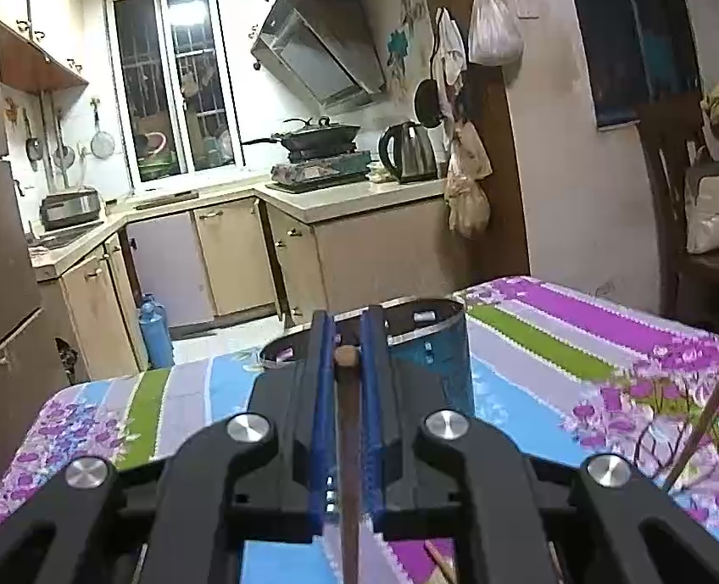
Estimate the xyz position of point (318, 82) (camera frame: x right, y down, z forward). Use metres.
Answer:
(-0.210, -1.065, 2.509)

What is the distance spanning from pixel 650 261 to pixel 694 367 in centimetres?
148.4

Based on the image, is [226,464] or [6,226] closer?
[226,464]

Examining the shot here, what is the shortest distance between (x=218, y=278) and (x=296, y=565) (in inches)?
107.85

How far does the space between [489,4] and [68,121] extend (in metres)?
2.75

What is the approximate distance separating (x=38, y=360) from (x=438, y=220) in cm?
125.8

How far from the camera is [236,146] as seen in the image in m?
3.33

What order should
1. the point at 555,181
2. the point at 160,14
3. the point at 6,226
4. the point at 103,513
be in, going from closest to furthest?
the point at 103,513, the point at 6,226, the point at 555,181, the point at 160,14

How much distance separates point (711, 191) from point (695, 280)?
330 mm

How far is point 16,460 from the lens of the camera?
19.06 inches

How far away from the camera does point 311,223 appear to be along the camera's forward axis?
1579 mm

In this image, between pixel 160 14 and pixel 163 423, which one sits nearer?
pixel 163 423

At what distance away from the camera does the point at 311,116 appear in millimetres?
3164

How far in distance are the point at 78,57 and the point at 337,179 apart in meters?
1.84

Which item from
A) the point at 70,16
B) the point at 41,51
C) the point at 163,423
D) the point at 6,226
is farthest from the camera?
the point at 70,16

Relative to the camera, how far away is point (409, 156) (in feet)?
5.78

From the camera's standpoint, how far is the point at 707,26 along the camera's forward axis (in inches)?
66.05

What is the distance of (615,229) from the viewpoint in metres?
1.62

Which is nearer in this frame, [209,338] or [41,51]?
[41,51]

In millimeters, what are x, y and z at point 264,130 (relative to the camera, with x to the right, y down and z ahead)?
(-630, -1048, 3270)

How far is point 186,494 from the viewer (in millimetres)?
68

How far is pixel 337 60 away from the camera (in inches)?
81.21

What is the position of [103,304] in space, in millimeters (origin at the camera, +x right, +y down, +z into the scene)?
(-960, 77, 1809)
